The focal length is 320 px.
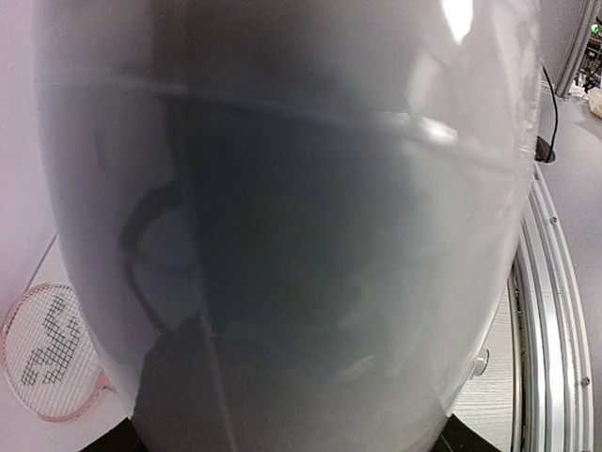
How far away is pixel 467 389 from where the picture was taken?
0.275m

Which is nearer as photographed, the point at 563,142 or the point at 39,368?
the point at 39,368

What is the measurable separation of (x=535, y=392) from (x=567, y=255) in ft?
0.679

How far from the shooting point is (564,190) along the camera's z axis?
1.344 ft

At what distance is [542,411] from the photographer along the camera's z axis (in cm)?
23.4

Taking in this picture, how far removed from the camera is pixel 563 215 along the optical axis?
381mm

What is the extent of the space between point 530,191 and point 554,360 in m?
0.273

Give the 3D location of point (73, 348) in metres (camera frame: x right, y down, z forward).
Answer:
(-0.290, 0.170, 0.335)

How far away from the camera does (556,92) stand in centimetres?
59.4

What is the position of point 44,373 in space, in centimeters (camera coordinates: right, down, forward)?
(-33.7, 20.8, 31.1)

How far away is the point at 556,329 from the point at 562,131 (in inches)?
18.61

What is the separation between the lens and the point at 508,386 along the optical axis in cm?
26.8

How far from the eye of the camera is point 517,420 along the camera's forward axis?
241 mm

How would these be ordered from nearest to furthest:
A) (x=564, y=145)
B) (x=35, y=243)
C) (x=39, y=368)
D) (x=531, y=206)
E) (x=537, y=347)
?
1. (x=537, y=347)
2. (x=39, y=368)
3. (x=531, y=206)
4. (x=35, y=243)
5. (x=564, y=145)

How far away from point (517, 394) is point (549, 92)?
0.748m

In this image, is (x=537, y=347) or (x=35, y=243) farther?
(x=35, y=243)

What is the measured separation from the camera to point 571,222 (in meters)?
0.370
